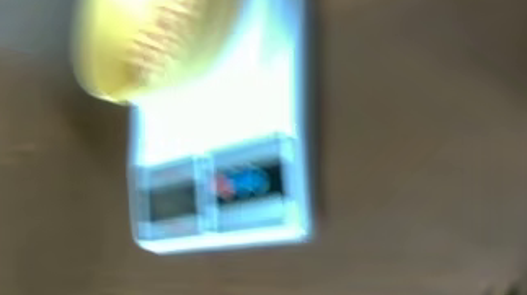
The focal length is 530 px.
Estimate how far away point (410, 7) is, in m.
0.289
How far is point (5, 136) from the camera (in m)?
0.653
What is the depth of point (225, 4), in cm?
30.9
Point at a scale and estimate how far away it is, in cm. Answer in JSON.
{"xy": [219, 184], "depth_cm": 34.7}
